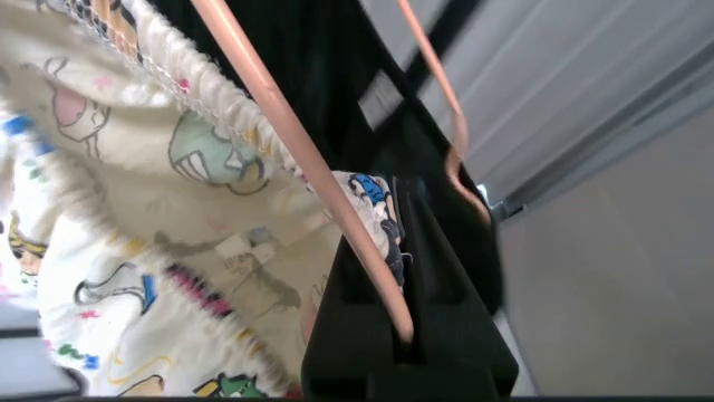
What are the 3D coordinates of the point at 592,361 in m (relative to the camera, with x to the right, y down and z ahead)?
(0.775, 0.521, 1.146)

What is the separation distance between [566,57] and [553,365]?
102.2 centimetres

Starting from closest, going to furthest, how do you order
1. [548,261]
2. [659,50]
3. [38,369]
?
[38,369]
[659,50]
[548,261]

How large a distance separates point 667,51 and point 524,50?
0.40 meters

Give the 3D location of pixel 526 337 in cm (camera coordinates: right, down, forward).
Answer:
(65.3, 52.0, 134.7)

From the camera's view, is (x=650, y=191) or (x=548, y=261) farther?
(x=548, y=261)

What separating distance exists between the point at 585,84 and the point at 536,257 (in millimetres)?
623

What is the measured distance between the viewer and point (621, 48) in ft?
3.44

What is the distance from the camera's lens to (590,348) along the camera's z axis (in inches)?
45.49

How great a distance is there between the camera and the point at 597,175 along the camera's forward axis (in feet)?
3.90

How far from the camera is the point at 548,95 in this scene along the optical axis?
1.19 metres

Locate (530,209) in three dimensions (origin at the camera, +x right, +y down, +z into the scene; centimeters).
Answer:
(68.9, 3.7, 139.2)

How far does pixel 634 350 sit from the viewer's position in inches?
41.63

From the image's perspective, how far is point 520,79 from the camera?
1109 millimetres

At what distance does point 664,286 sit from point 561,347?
1.264ft

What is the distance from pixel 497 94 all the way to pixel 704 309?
0.81m

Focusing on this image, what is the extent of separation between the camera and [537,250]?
4.423ft

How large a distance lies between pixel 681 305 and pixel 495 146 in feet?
2.45

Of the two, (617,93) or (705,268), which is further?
(617,93)

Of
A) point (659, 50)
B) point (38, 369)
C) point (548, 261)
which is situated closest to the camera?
point (38, 369)

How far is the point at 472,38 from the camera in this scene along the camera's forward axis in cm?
95.4

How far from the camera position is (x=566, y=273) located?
49.10 inches

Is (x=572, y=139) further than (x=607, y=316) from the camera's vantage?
Yes
